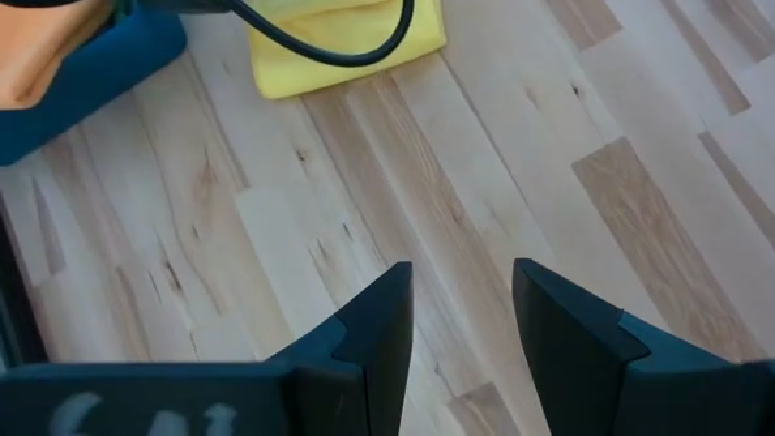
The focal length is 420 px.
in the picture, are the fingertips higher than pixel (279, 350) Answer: yes
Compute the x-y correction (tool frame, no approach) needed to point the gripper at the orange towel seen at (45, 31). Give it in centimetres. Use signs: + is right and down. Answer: [-30.8, -7.1]
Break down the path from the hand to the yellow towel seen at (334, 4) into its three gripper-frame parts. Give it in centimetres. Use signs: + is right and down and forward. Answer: [-8.1, -9.2, +27.8]
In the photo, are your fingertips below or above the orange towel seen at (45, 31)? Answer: below
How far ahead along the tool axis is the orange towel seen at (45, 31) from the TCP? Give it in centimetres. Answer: 25.9
